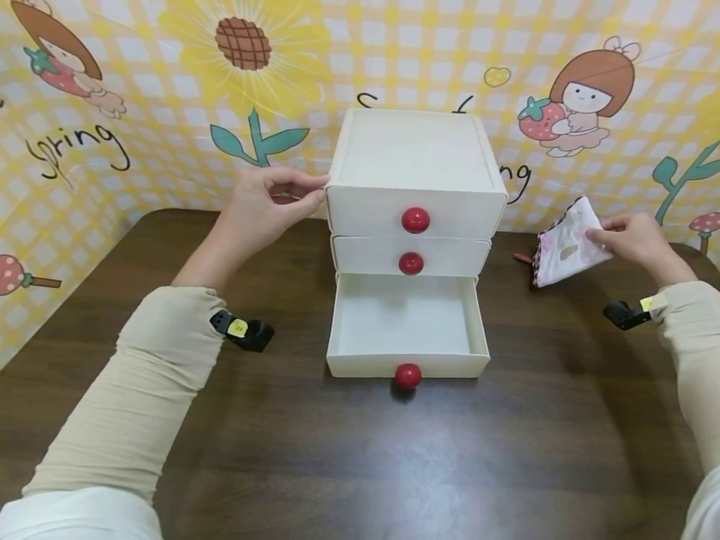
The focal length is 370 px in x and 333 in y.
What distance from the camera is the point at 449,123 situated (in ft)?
1.53

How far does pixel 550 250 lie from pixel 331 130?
0.38 metres

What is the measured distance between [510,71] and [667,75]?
0.18 metres

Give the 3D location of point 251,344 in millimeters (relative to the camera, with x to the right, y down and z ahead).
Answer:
(-96, 74, 346)

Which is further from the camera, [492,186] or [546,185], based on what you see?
[546,185]

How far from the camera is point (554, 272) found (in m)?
0.50

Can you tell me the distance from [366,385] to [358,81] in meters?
0.42

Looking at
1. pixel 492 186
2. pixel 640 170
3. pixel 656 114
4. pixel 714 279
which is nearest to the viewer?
pixel 492 186

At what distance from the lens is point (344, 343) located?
47.4 centimetres

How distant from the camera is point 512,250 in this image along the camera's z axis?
0.61 m

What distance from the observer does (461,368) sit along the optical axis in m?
0.41

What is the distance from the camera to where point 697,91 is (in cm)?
38.3

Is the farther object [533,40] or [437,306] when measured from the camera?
[437,306]

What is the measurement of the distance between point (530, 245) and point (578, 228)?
0.13 meters

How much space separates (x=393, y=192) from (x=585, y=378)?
352 mm

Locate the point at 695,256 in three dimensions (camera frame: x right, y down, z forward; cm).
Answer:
(59.0, -2.6, 57.1)

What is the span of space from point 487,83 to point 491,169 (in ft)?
0.47

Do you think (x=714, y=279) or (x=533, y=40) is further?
(x=714, y=279)

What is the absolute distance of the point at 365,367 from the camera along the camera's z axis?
0.42 metres

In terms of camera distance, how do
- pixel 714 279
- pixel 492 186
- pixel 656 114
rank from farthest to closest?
1. pixel 714 279
2. pixel 656 114
3. pixel 492 186

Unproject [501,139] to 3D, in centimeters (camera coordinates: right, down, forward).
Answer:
(20.3, -20.8, 50.5)

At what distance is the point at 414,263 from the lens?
1.410 ft

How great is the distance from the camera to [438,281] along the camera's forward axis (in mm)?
555
